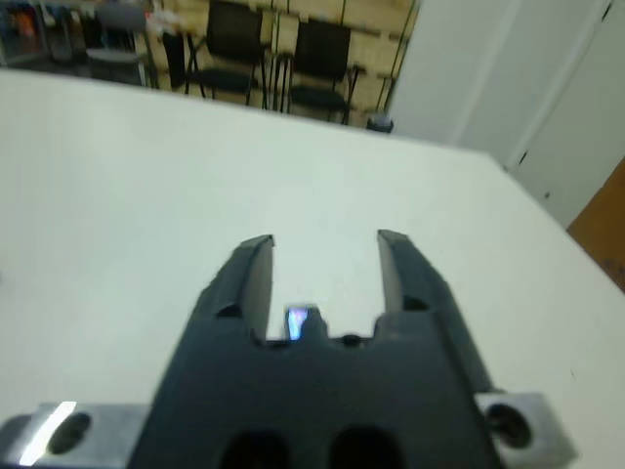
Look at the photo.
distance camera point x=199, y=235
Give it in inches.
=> Point x=199, y=235 sits 11.6 in from the camera.
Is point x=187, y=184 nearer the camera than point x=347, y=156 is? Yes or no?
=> Yes
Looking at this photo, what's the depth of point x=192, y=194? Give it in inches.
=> Point x=192, y=194 has a depth from the camera of 13.7 in.
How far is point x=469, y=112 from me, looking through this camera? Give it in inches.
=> From where the picture was taken, point x=469, y=112 is about 89.5 in away.
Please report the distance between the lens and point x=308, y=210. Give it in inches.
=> Along the camera's viewing axis, point x=308, y=210 is 14.5 in out.
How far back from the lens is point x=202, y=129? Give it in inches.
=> Point x=202, y=129 appears at a camera distance of 19.8 in.
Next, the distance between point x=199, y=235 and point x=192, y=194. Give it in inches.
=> The direct distance between point x=199, y=235 and point x=192, y=194 works out to 3.1 in.
